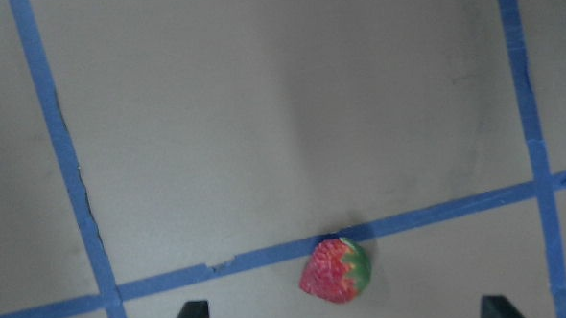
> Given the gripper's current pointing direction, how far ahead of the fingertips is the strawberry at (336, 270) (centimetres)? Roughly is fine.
6
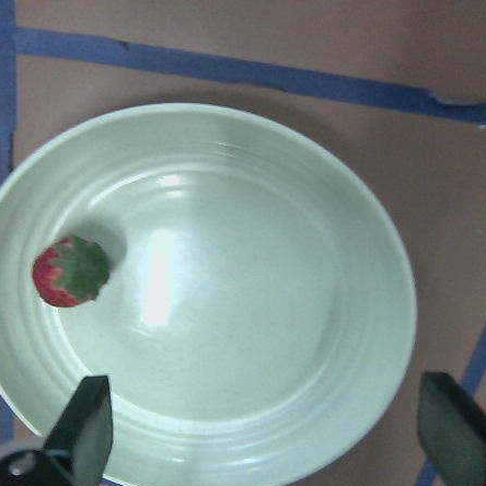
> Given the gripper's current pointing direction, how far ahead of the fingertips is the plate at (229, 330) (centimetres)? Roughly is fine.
9
